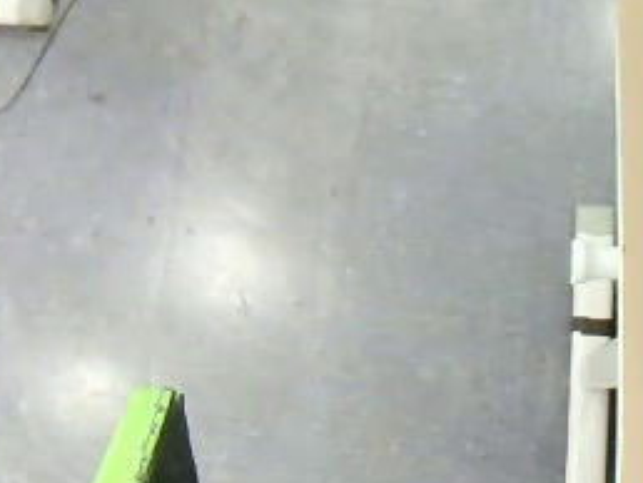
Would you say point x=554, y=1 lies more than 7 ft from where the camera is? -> Nope.
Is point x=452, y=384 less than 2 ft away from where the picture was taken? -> Nope.
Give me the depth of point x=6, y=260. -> Roughly 4.9 ft.
